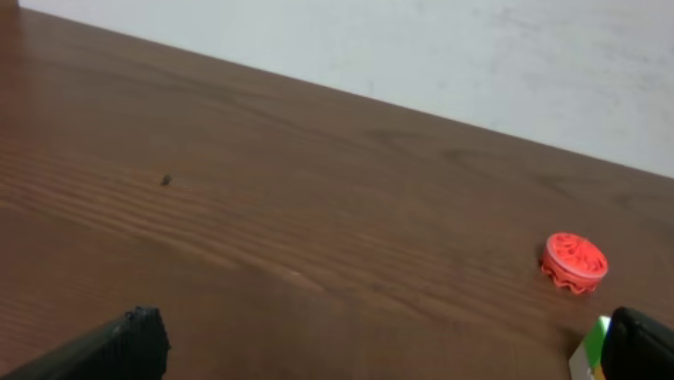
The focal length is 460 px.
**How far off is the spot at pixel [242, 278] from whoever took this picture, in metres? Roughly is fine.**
0.33m

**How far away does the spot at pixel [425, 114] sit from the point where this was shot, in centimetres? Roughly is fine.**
60cm

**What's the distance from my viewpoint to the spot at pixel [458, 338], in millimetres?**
313mm

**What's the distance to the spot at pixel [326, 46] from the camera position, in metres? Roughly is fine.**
0.58m

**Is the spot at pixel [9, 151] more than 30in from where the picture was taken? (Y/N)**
N

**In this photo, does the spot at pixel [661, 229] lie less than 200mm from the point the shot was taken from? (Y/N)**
N

